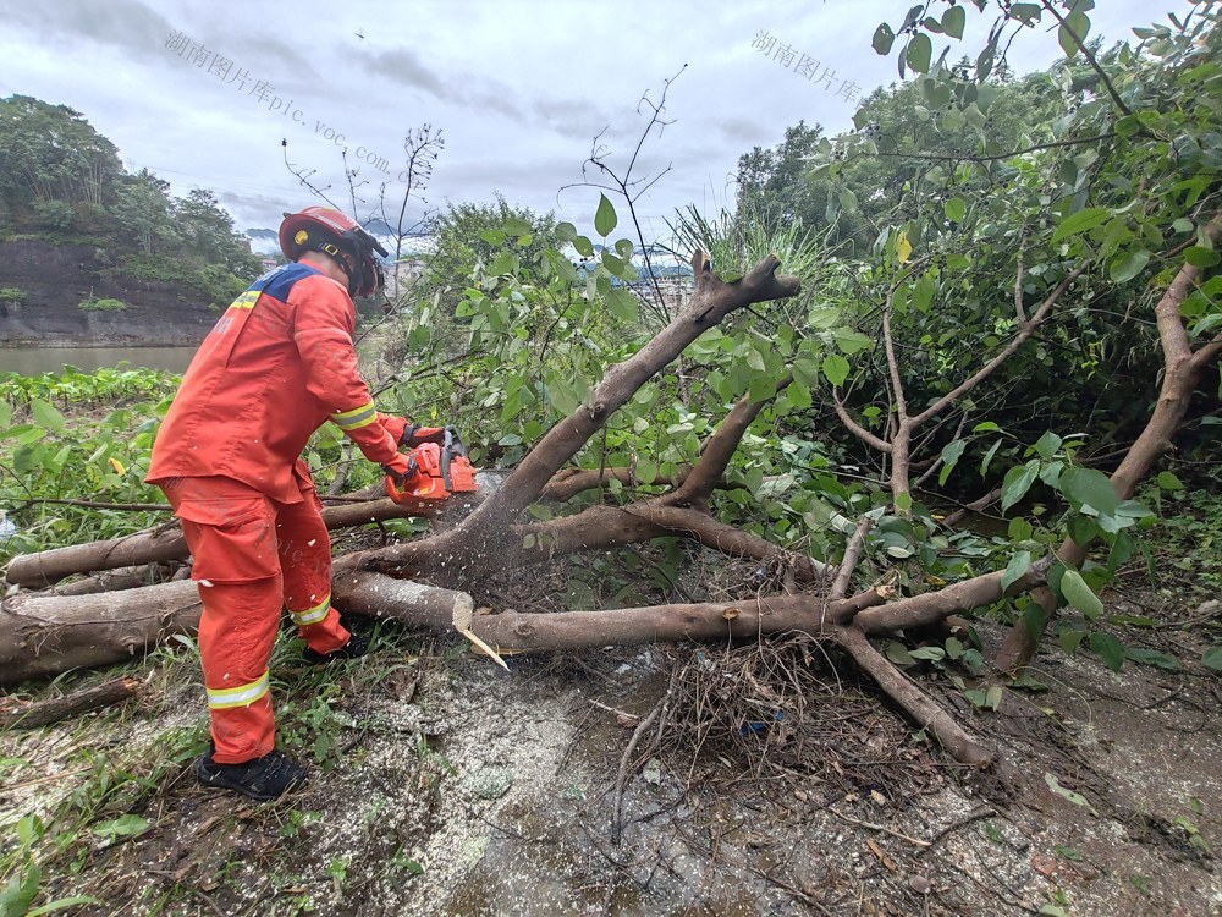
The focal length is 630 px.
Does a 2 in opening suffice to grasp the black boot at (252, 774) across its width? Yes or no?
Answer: No
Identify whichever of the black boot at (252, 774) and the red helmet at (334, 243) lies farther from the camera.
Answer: red helmet
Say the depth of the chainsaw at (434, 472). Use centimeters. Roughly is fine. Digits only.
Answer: 183
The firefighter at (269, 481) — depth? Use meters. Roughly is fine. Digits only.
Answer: 1.63
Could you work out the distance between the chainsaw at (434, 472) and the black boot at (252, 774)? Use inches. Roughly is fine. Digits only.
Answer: 33
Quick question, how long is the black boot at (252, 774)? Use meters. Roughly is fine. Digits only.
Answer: 0.26
